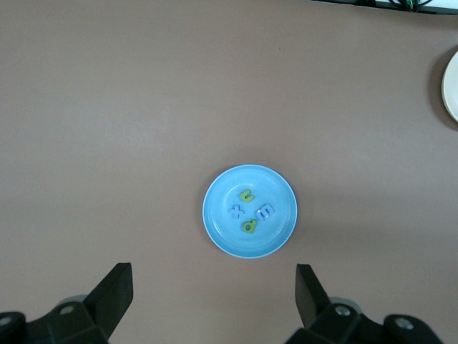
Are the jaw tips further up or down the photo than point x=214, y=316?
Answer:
In the photo, the jaw tips appear further up.
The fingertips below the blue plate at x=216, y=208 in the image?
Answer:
Yes.
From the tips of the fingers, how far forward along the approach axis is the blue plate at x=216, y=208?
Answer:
Roughly 434 millimeters ahead of the tips.
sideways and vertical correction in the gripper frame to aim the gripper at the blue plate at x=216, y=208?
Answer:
Shift 22 millimeters to the left and 47 millimeters down.
